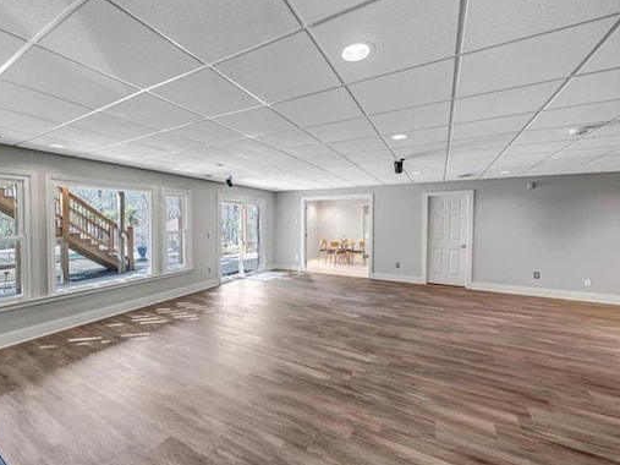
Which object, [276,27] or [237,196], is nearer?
[276,27]

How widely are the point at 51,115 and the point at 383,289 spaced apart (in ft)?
20.5

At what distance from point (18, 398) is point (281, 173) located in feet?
14.8

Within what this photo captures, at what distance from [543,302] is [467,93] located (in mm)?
5367

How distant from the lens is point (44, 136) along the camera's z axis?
9.23 ft

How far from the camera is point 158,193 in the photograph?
5067 mm

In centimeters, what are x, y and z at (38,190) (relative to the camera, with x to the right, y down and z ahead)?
(-362, -56, 341)

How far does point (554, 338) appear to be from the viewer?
4161mm

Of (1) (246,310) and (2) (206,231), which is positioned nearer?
(1) (246,310)

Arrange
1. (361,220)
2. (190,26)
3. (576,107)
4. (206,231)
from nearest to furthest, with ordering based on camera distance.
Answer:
(190,26)
(576,107)
(206,231)
(361,220)

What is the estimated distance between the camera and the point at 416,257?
736cm

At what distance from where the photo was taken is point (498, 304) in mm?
5736

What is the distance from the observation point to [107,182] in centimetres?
420

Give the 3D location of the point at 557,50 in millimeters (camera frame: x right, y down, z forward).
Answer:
(1304, -980, 1691)

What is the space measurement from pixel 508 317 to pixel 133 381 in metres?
5.30

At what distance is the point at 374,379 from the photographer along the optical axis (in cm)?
290

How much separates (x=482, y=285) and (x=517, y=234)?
1.29 meters

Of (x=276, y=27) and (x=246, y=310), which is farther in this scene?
(x=246, y=310)

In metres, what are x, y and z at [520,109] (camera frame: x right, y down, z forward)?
(1.69, -1.01, 2.55)

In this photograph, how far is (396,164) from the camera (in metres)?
4.33

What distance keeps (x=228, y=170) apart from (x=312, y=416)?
405 centimetres

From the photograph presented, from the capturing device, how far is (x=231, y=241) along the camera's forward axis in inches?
345

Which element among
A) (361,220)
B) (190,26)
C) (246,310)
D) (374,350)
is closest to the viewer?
(190,26)
